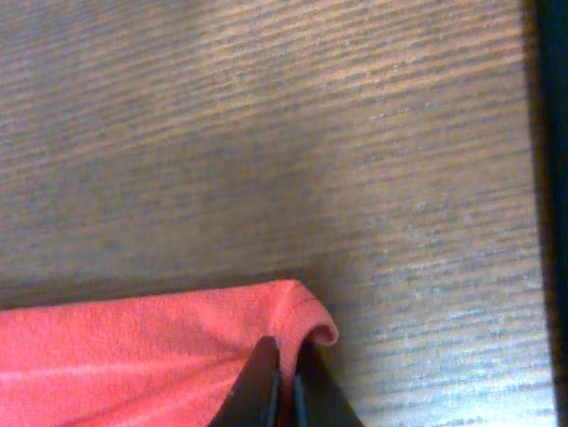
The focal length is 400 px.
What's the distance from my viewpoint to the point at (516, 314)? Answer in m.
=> 0.097m.
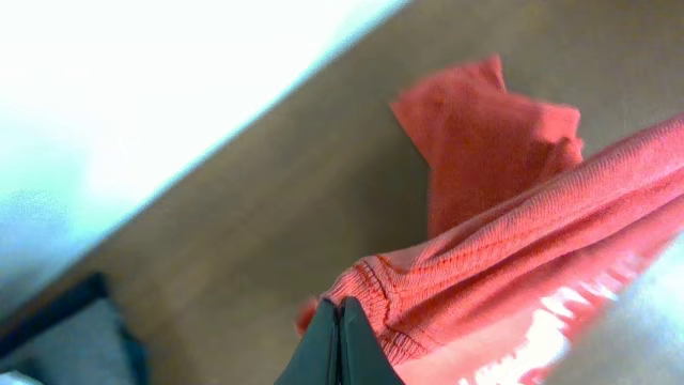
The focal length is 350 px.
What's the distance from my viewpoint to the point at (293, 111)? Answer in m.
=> 0.471m.
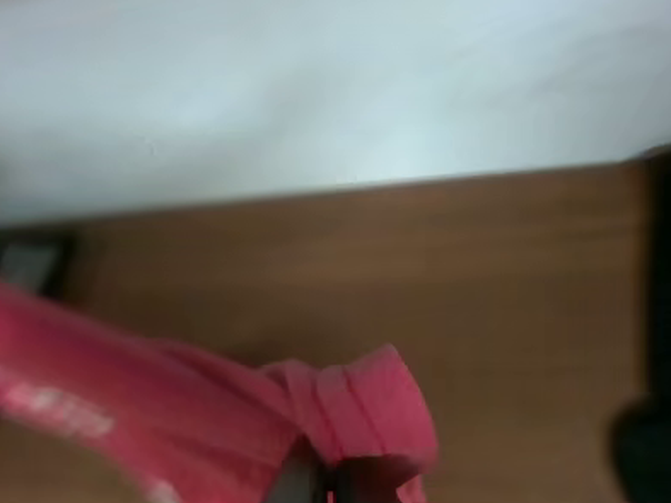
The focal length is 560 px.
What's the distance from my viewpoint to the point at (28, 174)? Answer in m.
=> 0.842m.
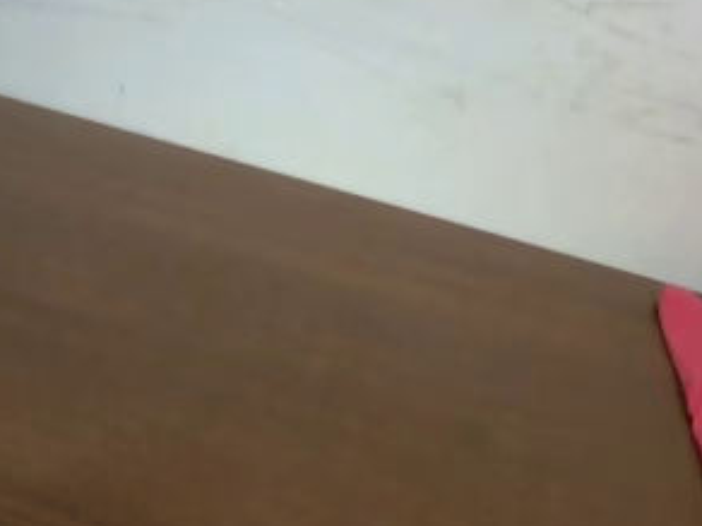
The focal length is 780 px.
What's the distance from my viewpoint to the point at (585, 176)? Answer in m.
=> 0.578m.
